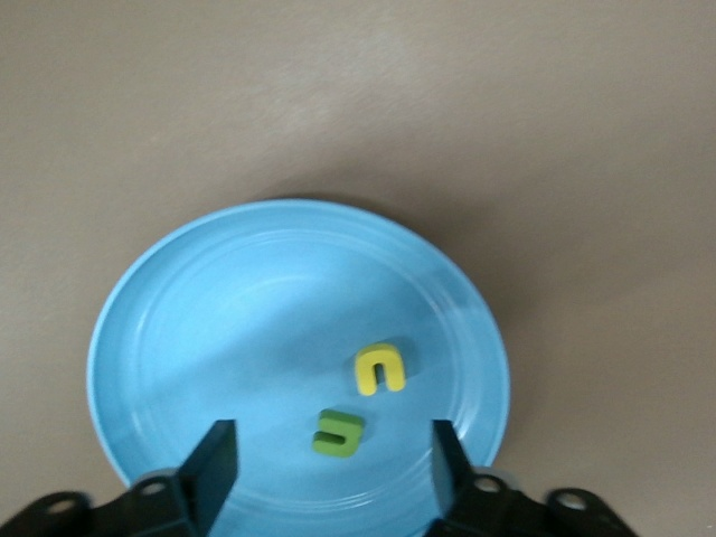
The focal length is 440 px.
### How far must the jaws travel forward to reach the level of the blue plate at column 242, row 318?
52 millimeters from the fingertips.

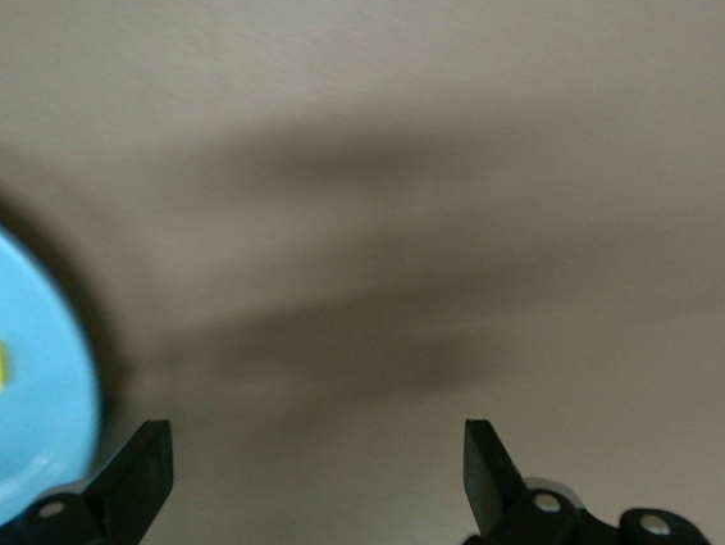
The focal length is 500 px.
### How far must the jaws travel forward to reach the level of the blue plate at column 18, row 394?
58 millimeters from the fingertips.

